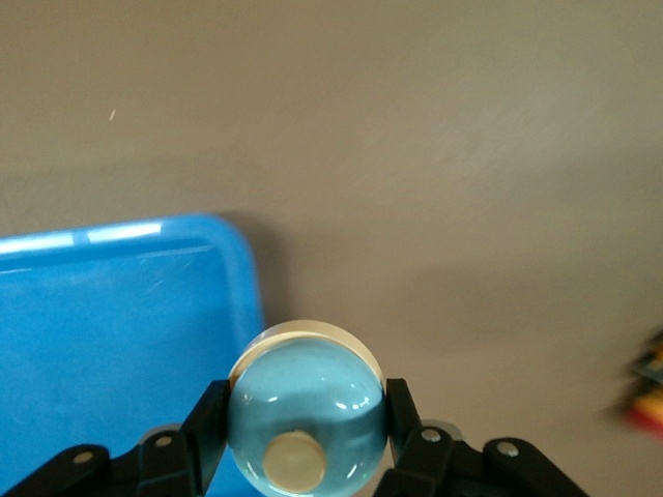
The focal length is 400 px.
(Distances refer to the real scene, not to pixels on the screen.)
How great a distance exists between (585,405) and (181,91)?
363mm

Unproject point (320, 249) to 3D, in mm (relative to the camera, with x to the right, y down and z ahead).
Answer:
(-9, -1, 280)

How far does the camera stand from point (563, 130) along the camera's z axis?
269 millimetres

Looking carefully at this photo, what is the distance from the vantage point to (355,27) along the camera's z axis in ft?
0.86

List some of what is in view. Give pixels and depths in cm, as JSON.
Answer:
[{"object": "light blue bell", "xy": [307, 413], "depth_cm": 12.9}]

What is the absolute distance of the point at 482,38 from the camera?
262 millimetres

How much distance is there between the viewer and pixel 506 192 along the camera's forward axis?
0.898 feet

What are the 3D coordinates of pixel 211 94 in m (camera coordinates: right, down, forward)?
(-0.082, -0.104, 0.268)

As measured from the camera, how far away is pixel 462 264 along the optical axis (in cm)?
28.0

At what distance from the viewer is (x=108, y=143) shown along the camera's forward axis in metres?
0.27

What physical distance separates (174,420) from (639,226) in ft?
1.18

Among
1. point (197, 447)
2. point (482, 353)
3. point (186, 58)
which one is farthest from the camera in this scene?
point (482, 353)

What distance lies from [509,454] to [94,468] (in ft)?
0.34

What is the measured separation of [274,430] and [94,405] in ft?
0.76

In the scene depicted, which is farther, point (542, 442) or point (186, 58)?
point (542, 442)

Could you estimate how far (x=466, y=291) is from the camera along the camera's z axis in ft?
0.93

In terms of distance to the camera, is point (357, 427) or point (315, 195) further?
point (315, 195)

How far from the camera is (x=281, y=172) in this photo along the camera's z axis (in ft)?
0.90
